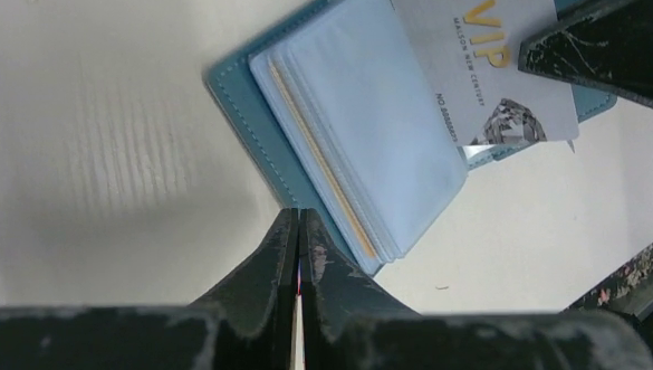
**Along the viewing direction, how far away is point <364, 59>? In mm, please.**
The camera is 168 millimetres from point <364, 59>.

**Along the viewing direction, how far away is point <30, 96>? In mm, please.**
The camera is 122 millimetres from point <30, 96>.

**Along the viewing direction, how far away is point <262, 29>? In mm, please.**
The camera is 164 millimetres from point <262, 29>.

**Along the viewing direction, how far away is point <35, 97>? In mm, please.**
The camera is 123 millimetres from point <35, 97>.

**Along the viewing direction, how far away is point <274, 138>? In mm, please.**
The camera is 163 millimetres from point <274, 138>.

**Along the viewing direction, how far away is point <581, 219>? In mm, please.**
The camera is 312 millimetres from point <581, 219>.

